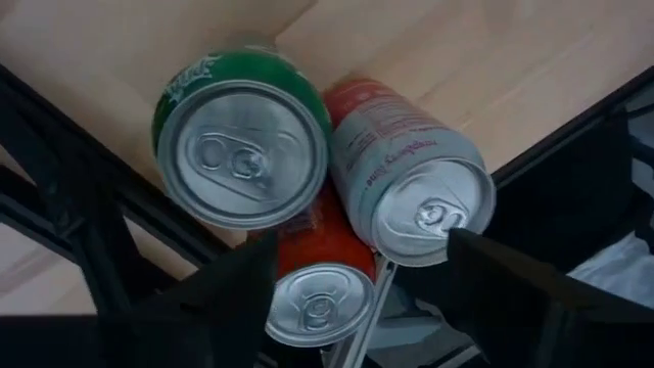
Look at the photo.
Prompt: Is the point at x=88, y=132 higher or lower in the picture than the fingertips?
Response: higher

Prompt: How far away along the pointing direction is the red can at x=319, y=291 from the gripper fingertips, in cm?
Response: 3.2

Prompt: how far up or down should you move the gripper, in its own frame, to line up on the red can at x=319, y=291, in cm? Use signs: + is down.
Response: 4.4

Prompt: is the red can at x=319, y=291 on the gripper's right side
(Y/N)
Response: N

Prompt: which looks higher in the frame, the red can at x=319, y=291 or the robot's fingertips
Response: the robot's fingertips

